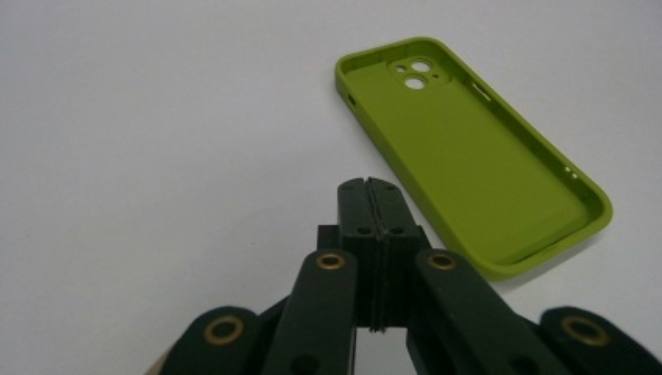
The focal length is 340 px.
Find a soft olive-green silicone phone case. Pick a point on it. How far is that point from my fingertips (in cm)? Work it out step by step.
Where the fingertips would meet: pixel (362, 206), depth ≈ 11.2 cm
Soft olive-green silicone phone case: pixel (511, 203), depth ≈ 16.1 cm
Ahead = object depth - fingertip depth = 16.1 - 11.2 = 4.9 cm
Right of the fingertips ≈ 7.6 cm
Down from the fingertips ≈ 0.2 cm
Total distance = √(ahead² + right² + down²) = √(4.9² + 7.6² + 0.2²) = 9.0 cm
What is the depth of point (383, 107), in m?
0.197
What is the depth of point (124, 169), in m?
0.173
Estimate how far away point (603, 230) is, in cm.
15.3
